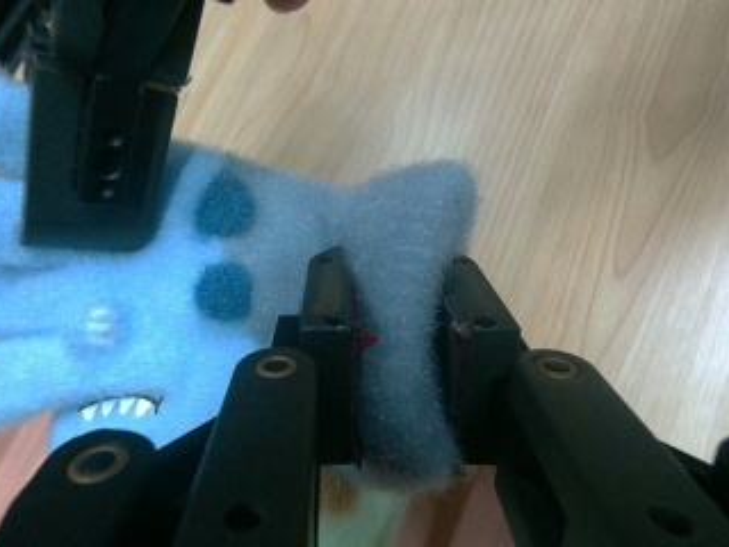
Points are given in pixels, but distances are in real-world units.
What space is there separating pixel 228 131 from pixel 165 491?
28.1 cm

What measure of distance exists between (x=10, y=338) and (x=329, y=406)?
0.082m

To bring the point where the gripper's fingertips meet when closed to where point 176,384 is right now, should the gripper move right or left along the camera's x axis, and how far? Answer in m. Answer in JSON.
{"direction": "left", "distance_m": 0.051}

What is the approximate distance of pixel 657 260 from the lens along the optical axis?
8.41 inches

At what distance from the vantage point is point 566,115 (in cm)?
24.8

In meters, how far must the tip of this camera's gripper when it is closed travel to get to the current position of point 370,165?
0.170

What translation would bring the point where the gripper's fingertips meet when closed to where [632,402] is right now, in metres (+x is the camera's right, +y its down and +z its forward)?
(0.100, 0.044, 0.086)

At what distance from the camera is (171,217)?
0.118m

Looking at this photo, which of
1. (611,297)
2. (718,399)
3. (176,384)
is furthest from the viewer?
(611,297)

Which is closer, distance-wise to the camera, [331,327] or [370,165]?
[331,327]

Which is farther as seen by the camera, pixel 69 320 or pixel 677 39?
pixel 677 39

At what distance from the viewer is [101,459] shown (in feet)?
0.192

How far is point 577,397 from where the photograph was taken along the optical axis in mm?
66

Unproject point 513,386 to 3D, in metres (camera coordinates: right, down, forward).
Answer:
(0.022, 0.016, 0.073)

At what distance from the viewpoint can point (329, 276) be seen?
0.089 metres

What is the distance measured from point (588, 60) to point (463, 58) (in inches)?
2.51

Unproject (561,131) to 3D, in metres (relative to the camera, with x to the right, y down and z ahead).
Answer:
(0.096, -0.070, 0.246)

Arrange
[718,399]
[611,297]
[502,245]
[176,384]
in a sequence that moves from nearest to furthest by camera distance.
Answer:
[176,384] < [718,399] < [611,297] < [502,245]

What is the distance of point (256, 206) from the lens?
0.354 feet

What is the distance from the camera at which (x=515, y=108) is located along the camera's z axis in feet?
0.842

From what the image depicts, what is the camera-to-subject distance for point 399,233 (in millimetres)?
89

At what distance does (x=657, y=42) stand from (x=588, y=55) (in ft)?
0.101

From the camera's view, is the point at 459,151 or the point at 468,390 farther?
the point at 459,151

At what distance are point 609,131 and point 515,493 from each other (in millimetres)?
216

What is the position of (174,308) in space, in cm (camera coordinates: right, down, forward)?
(-4.6, 0.9, 11.8)

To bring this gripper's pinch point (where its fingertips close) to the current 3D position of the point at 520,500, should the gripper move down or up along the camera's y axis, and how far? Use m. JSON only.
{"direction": "down", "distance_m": 0.026}

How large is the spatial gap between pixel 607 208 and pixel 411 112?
113 millimetres
